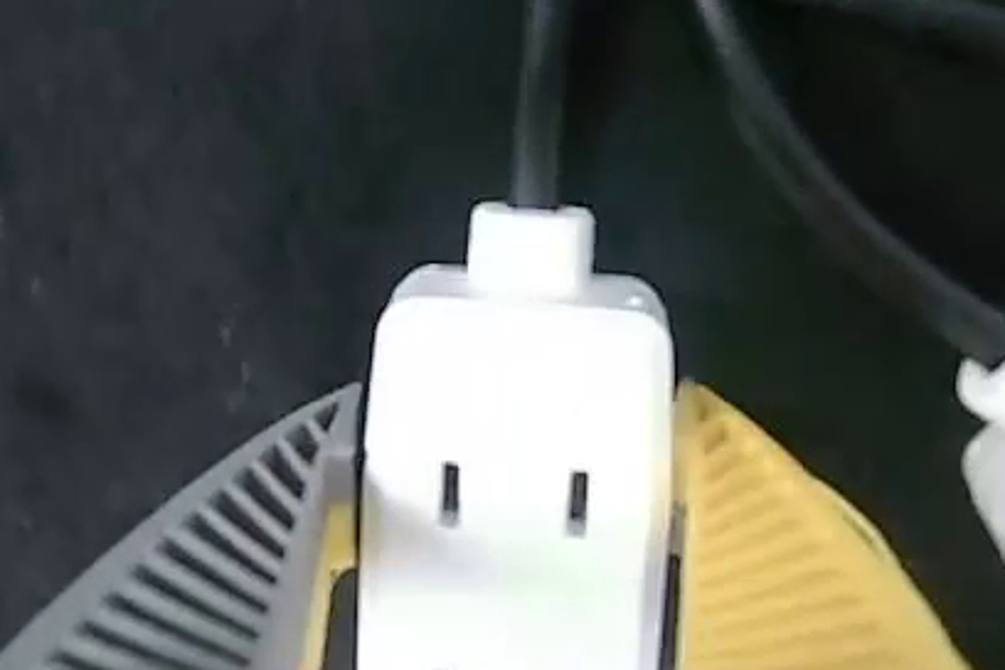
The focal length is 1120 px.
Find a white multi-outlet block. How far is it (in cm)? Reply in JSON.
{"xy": [518, 474], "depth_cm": 10.2}
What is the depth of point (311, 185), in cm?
11.1
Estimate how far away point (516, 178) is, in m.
0.100
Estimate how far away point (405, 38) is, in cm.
10.7
